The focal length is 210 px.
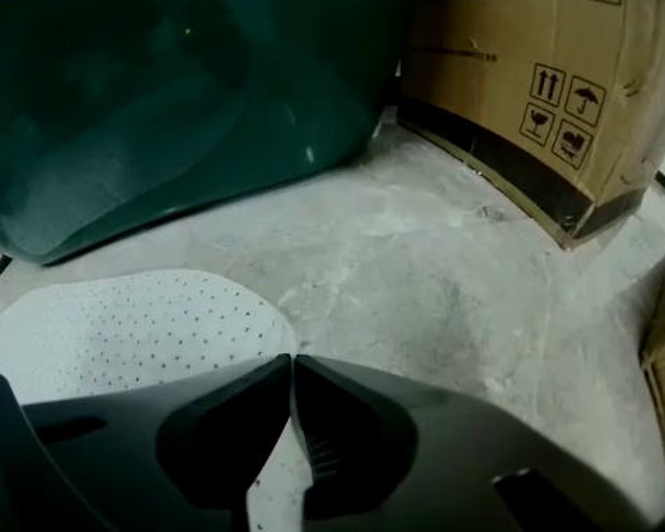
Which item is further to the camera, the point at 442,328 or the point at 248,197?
the point at 248,197

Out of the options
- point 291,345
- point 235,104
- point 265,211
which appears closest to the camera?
point 291,345

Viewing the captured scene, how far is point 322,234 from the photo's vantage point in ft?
0.77

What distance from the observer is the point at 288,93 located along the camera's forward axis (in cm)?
19.5

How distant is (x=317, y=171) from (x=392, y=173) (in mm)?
118

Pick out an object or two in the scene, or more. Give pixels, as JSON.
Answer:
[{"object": "mat", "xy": [121, 323]}]

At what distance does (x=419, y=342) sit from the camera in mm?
161

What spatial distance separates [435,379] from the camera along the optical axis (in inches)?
5.61

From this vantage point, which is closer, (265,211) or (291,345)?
(291,345)

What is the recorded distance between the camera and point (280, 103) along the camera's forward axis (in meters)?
0.20

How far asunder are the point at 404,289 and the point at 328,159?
0.22m

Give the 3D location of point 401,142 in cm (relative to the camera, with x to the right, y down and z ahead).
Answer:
(14.9, -24.9, 40.2)

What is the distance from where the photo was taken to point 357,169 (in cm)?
32.4

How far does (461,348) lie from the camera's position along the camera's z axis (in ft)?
0.52

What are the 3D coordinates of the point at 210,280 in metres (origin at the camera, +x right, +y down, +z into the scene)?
(-0.112, 0.015, 0.177)

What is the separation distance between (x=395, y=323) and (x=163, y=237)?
11.92 inches

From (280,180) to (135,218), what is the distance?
0.744 feet

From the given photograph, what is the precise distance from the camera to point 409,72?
37.5 cm
